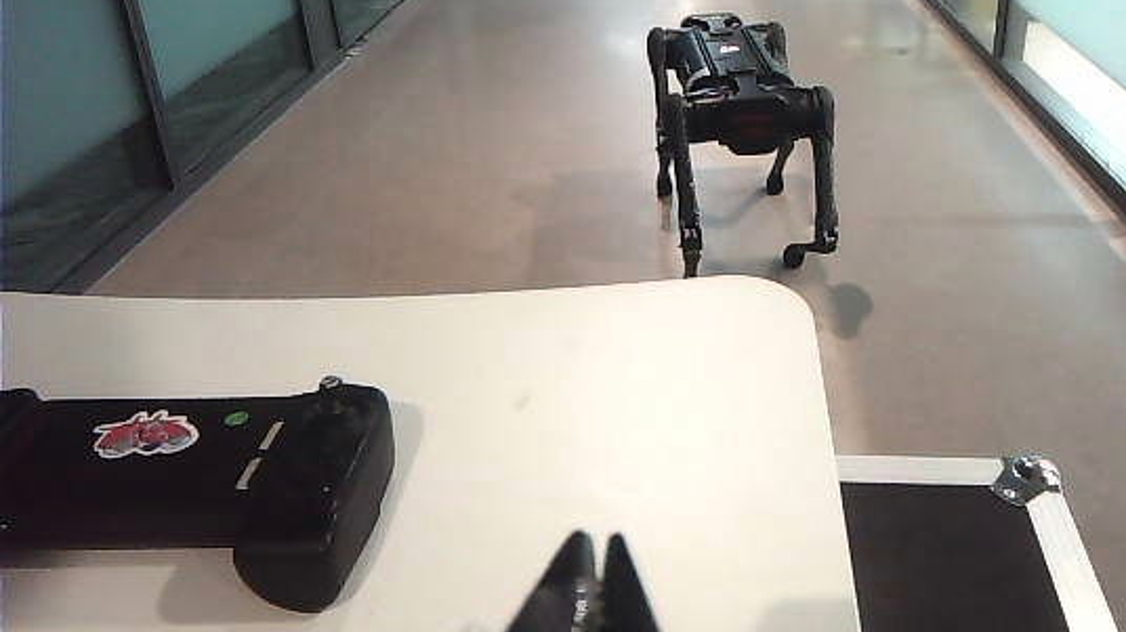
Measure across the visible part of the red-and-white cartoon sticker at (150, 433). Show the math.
True span ≈ 4.4 cm
Edge pixels: (96, 438), (197, 429)
Span in pixels = sqrt((197 - 96)^2 + (438 - 429)^2) = 101 px
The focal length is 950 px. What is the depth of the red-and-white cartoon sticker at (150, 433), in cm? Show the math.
Depth = focal length * true span / span in pixels = 950 * 4.4 / 101 = 41.4 cm
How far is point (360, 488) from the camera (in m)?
0.405
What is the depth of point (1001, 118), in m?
2.788
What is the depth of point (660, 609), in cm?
38.0
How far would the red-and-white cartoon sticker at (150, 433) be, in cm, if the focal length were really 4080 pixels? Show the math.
Depth = focal length * true span / span in pixels = 4080 * 4.4 / 101 = 177.7 cm
